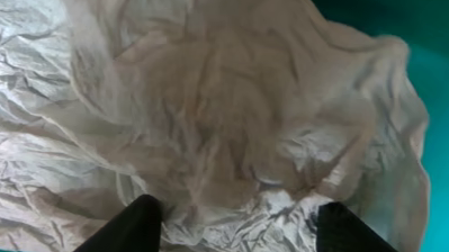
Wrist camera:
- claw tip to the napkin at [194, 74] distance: 4.0 centimeters
